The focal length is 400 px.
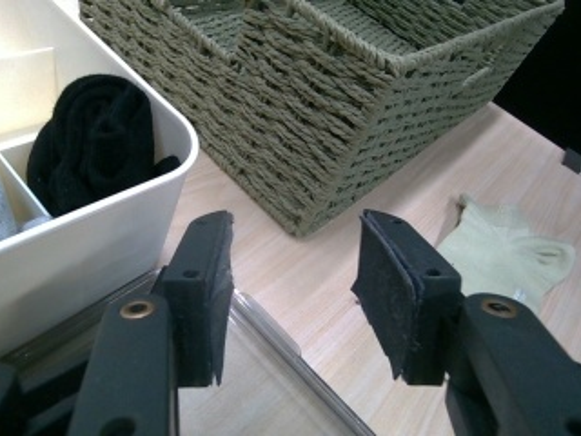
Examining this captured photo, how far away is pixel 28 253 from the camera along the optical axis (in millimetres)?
110

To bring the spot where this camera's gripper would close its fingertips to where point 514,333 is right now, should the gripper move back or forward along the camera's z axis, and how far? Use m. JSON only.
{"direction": "back", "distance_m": 0.051}

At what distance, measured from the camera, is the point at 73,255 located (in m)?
0.129

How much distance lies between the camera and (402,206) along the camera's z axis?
1.000ft

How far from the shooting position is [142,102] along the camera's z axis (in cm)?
16.0

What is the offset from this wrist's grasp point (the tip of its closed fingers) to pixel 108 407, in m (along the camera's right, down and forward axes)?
(-0.025, 0.018, -0.064)

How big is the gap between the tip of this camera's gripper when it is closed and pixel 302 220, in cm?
11.9

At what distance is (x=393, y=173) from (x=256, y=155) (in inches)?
5.33

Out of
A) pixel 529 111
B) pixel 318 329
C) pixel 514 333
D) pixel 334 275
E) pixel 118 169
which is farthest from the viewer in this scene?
pixel 529 111

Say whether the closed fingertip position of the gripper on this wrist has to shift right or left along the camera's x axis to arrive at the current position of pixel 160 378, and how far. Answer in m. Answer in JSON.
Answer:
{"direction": "left", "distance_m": 0.019}

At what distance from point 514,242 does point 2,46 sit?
0.389m

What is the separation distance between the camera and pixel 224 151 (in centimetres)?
25.4

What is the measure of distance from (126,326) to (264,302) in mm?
148

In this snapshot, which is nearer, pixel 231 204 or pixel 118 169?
pixel 118 169

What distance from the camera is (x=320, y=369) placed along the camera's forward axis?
0.649 feet

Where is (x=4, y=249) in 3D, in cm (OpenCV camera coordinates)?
(-7.8, 0.9, 10.1)

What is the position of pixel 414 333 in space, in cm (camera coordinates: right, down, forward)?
(2.2, 2.0, 7.1)

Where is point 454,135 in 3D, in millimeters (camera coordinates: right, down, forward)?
(164, -83, 409)

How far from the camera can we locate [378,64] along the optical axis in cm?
16.7

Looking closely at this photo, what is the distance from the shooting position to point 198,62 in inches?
9.31

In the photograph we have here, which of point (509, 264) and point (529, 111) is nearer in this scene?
point (509, 264)

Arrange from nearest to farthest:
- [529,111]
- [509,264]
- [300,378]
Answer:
[300,378]
[509,264]
[529,111]

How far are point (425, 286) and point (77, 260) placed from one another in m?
0.119

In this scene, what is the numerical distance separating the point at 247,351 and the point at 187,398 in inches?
1.39

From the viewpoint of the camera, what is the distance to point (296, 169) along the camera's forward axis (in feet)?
0.732

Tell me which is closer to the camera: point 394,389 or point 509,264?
point 394,389

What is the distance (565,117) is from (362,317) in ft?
1.593
